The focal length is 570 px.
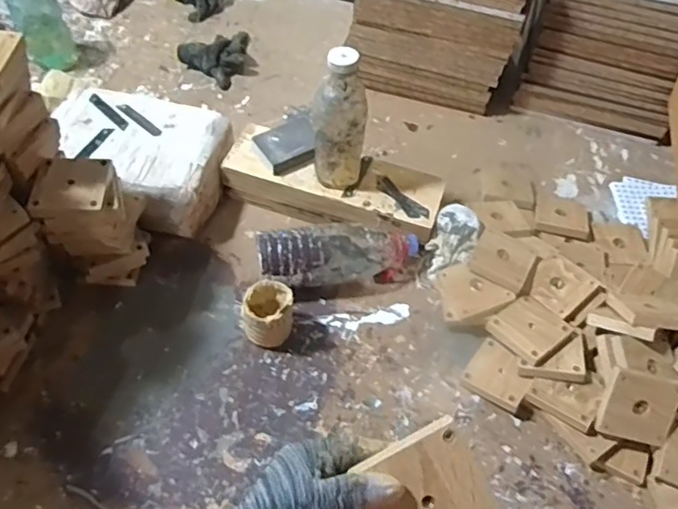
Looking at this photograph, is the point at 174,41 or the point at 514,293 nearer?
the point at 514,293

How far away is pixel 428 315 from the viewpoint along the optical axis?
836 millimetres

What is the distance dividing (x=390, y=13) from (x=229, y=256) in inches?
19.76

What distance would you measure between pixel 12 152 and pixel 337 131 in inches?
15.32

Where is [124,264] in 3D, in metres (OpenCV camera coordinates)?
(-0.296, 0.014, 0.785)

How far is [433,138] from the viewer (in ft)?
3.459

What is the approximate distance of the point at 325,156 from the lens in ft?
2.685

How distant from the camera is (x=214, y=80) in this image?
1.097 m

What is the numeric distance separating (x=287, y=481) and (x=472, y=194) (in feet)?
2.290

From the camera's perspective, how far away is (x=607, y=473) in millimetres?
709

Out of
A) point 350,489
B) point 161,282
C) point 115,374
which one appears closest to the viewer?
point 350,489

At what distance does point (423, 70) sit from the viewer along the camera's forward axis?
1053 millimetres

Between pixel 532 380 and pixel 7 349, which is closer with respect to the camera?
pixel 7 349

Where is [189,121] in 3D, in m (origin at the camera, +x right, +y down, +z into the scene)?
(-0.232, -0.207, 0.886)

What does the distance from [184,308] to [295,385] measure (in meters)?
0.198

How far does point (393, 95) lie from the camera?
1114mm

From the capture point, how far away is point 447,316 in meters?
0.798

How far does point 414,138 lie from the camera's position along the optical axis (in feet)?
3.450

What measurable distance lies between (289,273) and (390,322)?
0.531 feet

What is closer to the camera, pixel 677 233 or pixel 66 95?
pixel 677 233

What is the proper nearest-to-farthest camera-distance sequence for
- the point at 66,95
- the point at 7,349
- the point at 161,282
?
the point at 7,349 → the point at 161,282 → the point at 66,95

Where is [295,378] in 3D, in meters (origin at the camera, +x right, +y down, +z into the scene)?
(-0.057, 0.164, 0.753)

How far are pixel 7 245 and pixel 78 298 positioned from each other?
17.2 cm
